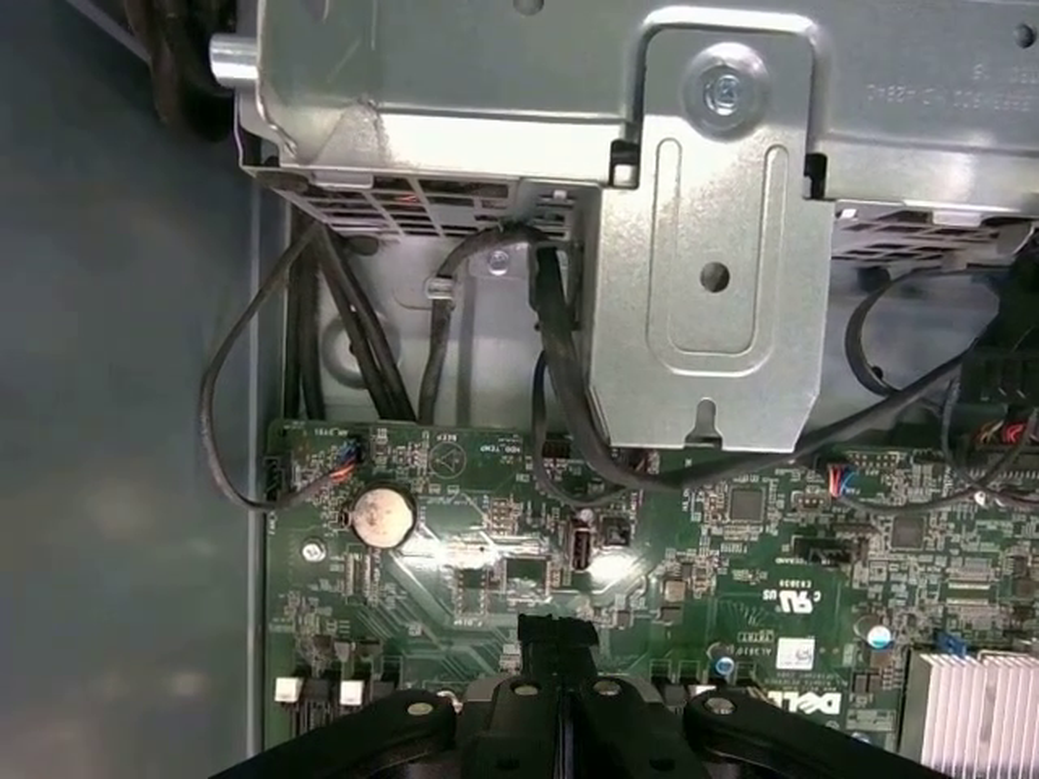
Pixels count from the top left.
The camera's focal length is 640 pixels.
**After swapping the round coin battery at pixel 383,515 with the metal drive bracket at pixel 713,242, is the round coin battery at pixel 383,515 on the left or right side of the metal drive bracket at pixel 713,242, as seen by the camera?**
right

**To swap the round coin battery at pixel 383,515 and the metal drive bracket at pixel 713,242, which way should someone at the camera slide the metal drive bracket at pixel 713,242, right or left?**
left

